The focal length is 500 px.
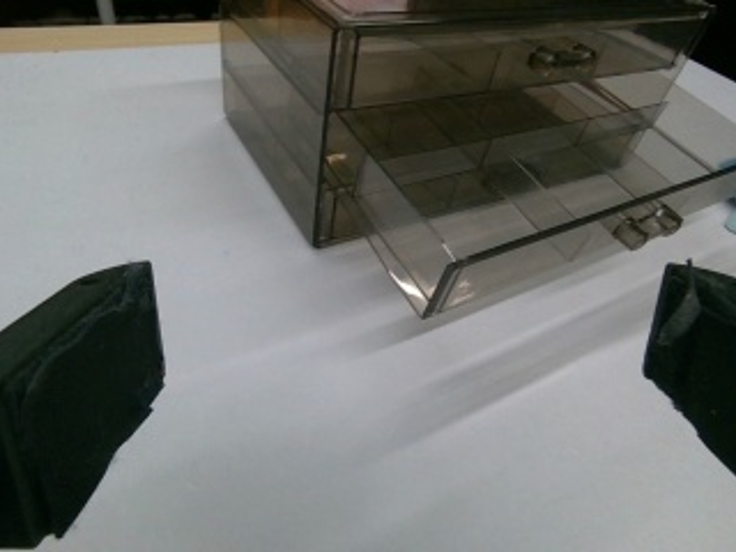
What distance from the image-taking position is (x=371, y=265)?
0.236 m

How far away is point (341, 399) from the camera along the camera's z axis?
18.1cm

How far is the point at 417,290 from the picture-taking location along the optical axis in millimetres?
178

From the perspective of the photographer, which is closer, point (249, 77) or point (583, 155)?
point (249, 77)

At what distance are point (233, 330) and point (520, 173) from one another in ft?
0.594

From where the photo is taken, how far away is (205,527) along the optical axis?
5.66 inches

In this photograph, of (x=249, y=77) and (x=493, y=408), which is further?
(x=249, y=77)

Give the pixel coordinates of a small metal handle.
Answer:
(647, 226)

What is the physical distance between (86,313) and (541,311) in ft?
0.662

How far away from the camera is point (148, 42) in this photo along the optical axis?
38.3 centimetres

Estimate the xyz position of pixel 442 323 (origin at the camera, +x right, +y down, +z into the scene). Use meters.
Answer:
(0.033, 0.020, 0.216)

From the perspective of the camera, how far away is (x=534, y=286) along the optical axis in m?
0.243

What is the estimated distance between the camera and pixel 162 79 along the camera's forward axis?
33.9cm

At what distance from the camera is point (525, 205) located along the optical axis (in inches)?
11.45

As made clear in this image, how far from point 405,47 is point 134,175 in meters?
0.158

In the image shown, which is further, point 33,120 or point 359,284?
point 33,120

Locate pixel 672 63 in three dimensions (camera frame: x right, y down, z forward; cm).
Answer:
(17.6, -12.3, 28.5)

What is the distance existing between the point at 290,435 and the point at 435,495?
5.2 centimetres
